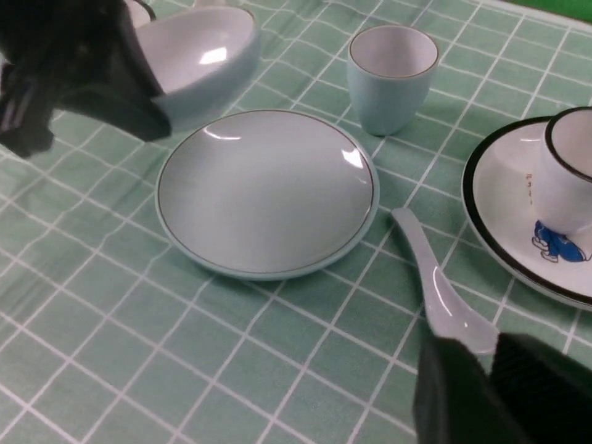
Estimate how far from the lens the surface at [116, 40] is. (in inches) A rough figure will do. Spell it out. twelve inches
How far from the camera would you say the surface at [107, 377] is (inches)? A rough figure will do. Spell it out. fifteen inches
Answer this for the image: the surface at [264, 150] closer to the camera than the surface at [266, 370]? no
Is the surface at [112, 231] more distant from the camera than 9.8 inches? yes
In this picture, how far from the camera is the surface at [498, 324] (inches)? A rough figure will do. Spell it out. sixteen inches
